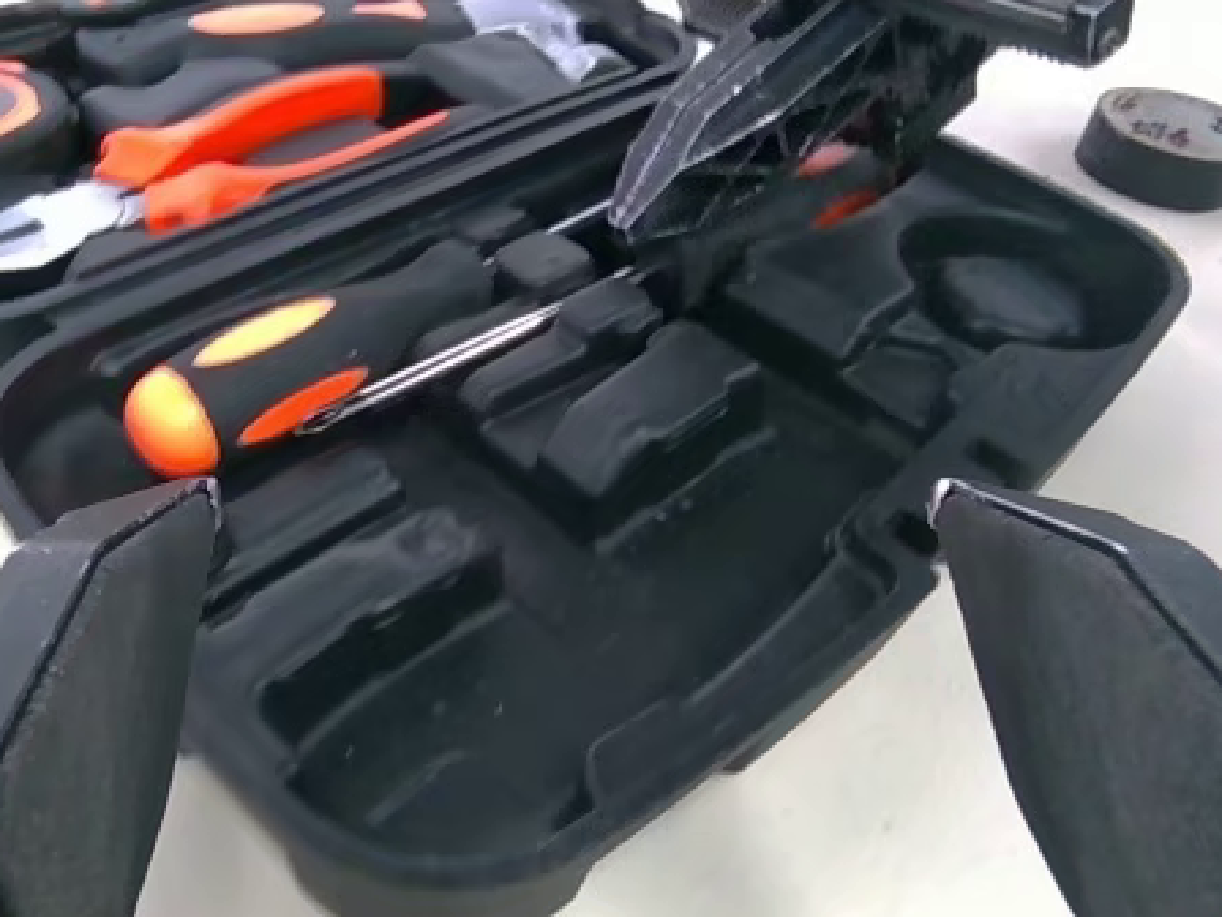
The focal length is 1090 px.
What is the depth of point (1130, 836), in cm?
7.3
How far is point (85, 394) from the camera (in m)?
0.205
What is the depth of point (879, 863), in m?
0.164
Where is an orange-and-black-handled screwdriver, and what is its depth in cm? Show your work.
Position in the image: (230, 397)
Edge pixels: (283, 304), (332, 401)
Apparent size = sqrt((332 - 283)**2 + (401 - 304)**2) = 109 px
Physical size ~ 2.2 cm
Depth = focal length * physical size / apparent size = 1090 * 2.2 / 109 = 22.0 cm
